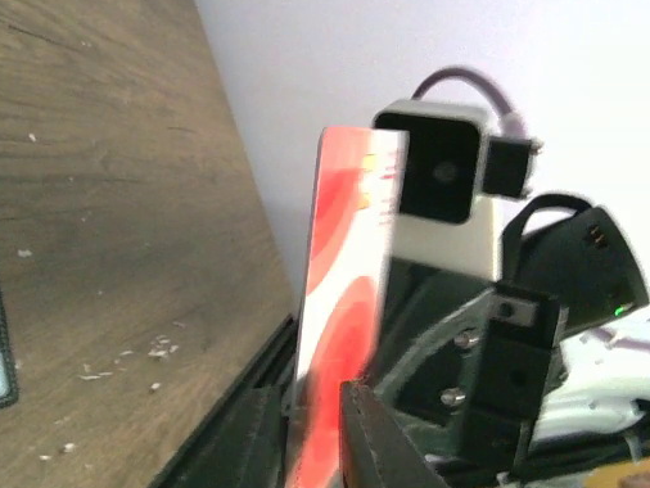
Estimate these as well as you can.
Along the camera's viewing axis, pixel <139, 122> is 43.6 centimeters out.
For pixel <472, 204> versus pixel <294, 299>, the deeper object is pixel <294, 299>.
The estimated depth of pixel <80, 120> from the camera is 35.0 centimeters.
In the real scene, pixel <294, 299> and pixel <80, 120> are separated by 44.3 centimeters, point to point.
